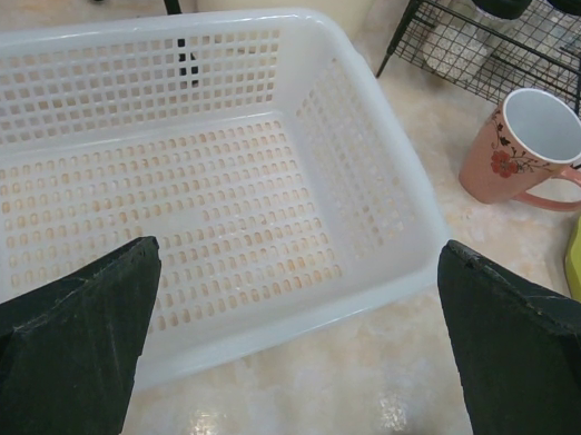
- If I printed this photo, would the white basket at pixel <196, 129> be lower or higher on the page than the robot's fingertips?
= higher
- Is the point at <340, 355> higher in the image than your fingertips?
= no
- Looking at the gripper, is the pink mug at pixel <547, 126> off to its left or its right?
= right
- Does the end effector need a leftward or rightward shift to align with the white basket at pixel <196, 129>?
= left
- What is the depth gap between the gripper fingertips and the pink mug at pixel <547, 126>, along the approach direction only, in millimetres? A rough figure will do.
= 253
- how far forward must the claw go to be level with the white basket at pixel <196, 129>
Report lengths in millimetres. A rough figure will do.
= 258
